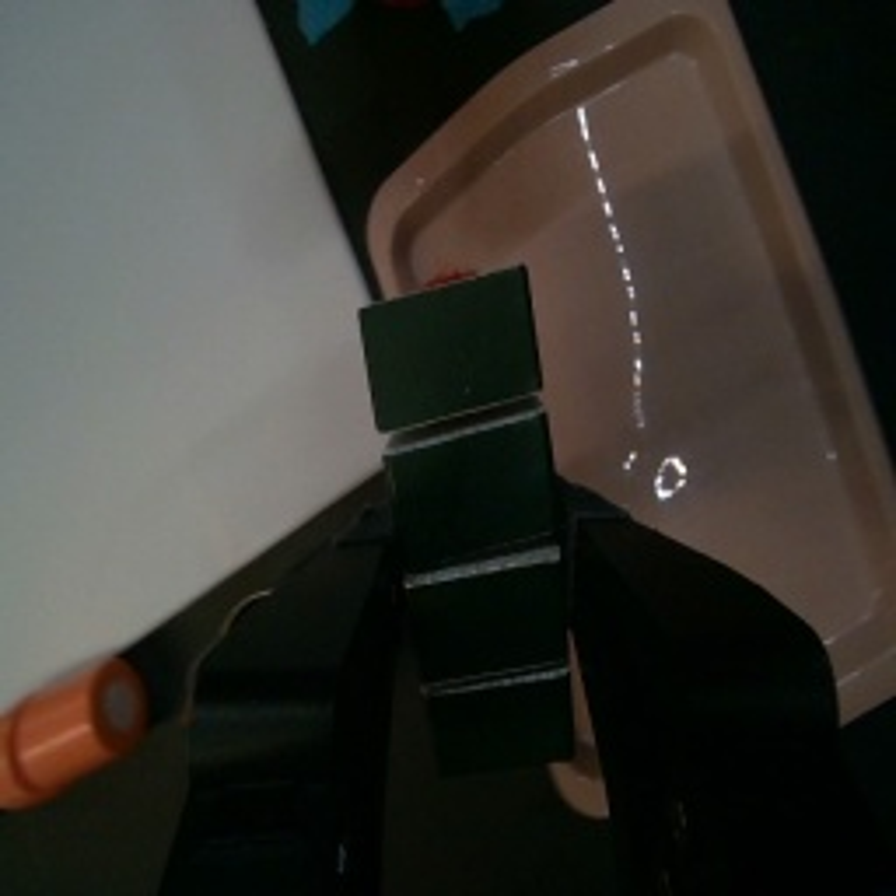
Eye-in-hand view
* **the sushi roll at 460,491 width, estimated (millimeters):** 34
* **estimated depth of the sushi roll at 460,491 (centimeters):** 11.1
